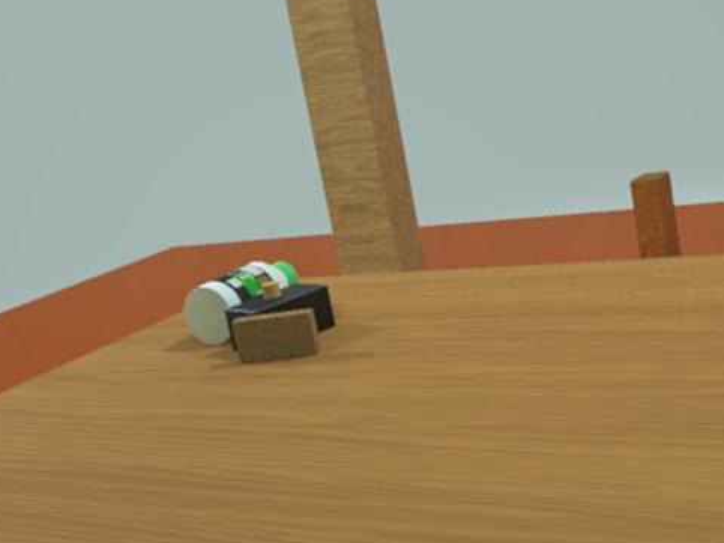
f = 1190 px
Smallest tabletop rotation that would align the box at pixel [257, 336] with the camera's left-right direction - 15°
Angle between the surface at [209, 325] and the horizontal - 90°
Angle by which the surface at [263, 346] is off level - 90°
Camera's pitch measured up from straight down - 79°
